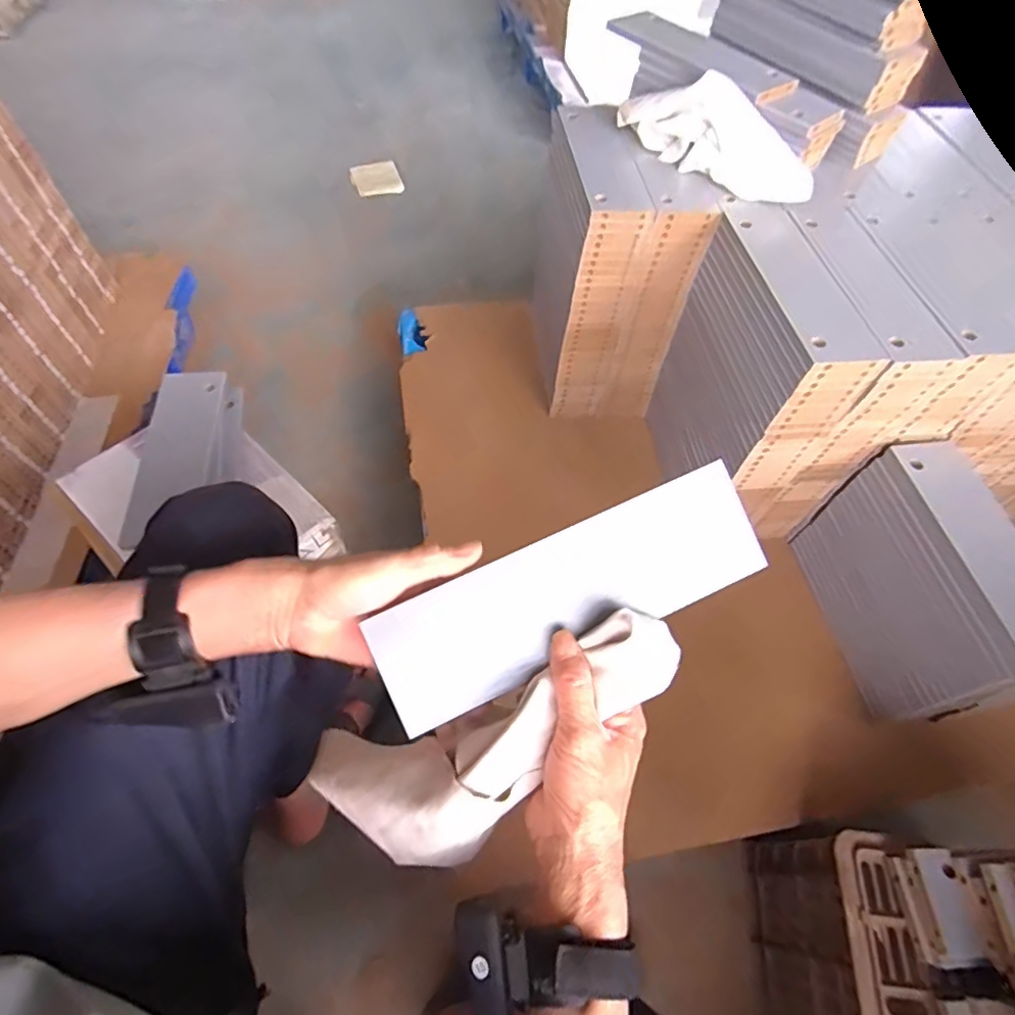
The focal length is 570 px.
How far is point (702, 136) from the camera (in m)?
0.691
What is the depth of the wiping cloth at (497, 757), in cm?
38.0
